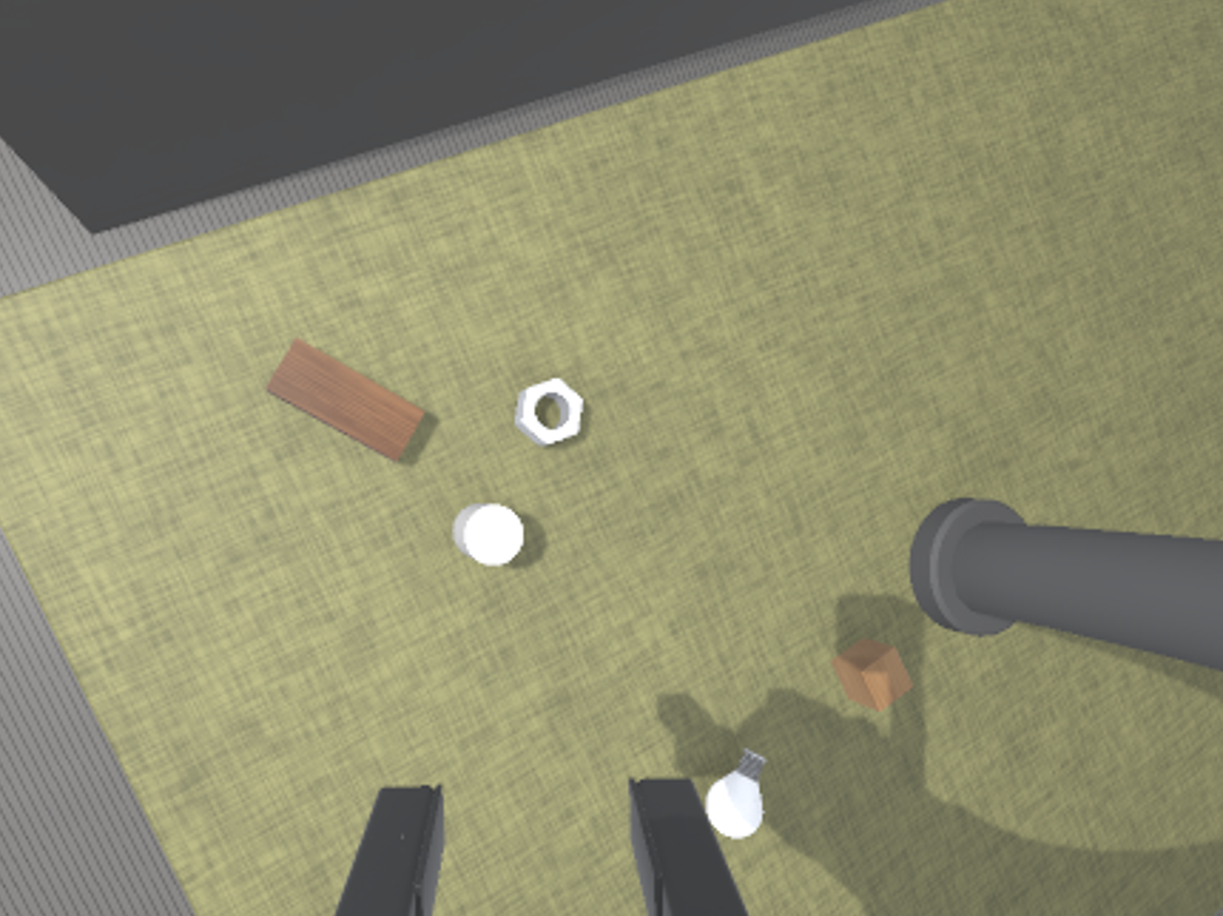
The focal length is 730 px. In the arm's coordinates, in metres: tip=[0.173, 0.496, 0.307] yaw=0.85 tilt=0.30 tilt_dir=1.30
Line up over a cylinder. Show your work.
Cylinder: pixel (487, 533)
Where the gripper would land: (405, 607)
Offset right in the picture ≈ 0.038 m
Offset up in the picture ≈ 0.040 m
Picture right, in the arm's axes = (cos(yaw), sin(yaw)) = (cos(0.85), sin(0.85)) = (0.660, 0.751)
Picture up, in the arm's axes = (-sin(yaw), cos(yaw)) = (-0.751, 0.660)
Move = offset right × picture right + offset up × picture up = 0.038 × (0.660, 0.751) + 0.040 × (-0.751, 0.660) = (-0.005, 0.055) m
Target = tip + move = (0.173, 0.496) + (-0.005, 0.055) = (0.168, 0.551) m
Length of the move = √((-0.005)² + 0.055²) = 0.055 m
Lined up to begin with (within 0.02 m)? 0.055 ≥ 0.02, so no
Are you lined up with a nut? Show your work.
Nut: pixel (564, 402)
Where the gripper would land: (405, 607)
Offset right in the picture ≈ 0.088 m
Offset up in the picture ≈ 0.108 m
Picture right, in the arm's axes = (cos(yaw), sin(yaw)) = (cos(0.85), sin(0.85)) = (0.660, 0.751)
Picture up, in the arm's axes = (-sin(yaw), cos(yaw)) = (-0.751, 0.660)
Move = offset right × picture right + offset up × picture up = 0.088 × (0.660, 0.751) + 0.108 × (-0.751, 0.660) = (-0.023, 0.137) m
Target = tip + move = (0.173, 0.496) + (-0.023, 0.137) = (0.150, 0.633) m
Length of the move = √((-0.023)² + 0.137²) = 0.139 m
Lined up (within 0.02 m)? 0.139 ≥ 0.02, so no
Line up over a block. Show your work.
Block: pixel (345, 399)
Where the gripper would land: (405, 607)
Offset right in the picture ≈ -0.028 m
Offset up in the picture ≈ 0.110 m
Picture right, in the arm's axes = (cos(yaw), sin(yaw)) = (cos(0.85), sin(0.85)) = (0.660, 0.751)
Picture up, in the arm's axes = (-sin(yaw), cos(yaw)) = (-0.751, 0.660)
Move = offset right × picture right + offset up × picture up = -0.028 × (0.660, 0.751) + 0.110 × (-0.751, 0.660) = (-0.101, 0.052) m
Target = tip + move = (0.173, 0.496) + (-0.101, 0.052) = (0.072, 0.548) m
Length of the move = √((-0.101)² + 0.052²) = 0.114 m
Lined up to begin with (within 0.02 m)? 0.114 ≥ 0.02, so no
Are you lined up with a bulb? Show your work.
Bulb: pixel (738, 797)
Where the gripper would land: (405, 607)
Offset right in the picture ≈ 0.180 m
Offset up in the picture ≈ -0.116 m
Picture right, in the arm's axes = (cos(yaw), sin(yaw)) = (cos(0.85), sin(0.85)) = (0.660, 0.751)
Picture up, in the arm's axes = (-sin(yaw), cos(yaw)) = (-0.751, 0.660)
Move = offset right × picture right + offset up × picture up = 0.180 × (0.660, 0.751) + (-0.116) × (-0.751, 0.660) = (0.206, 0.059) m
Target = tip + move = (0.173, 0.496) + (0.206, 0.059) = (0.379, 0.555) m
Length of the move = √(0.206² + 0.059²) = 0.214 m
Lined up (within 0.02 m)? 0.214 ≥ 0.02, so no
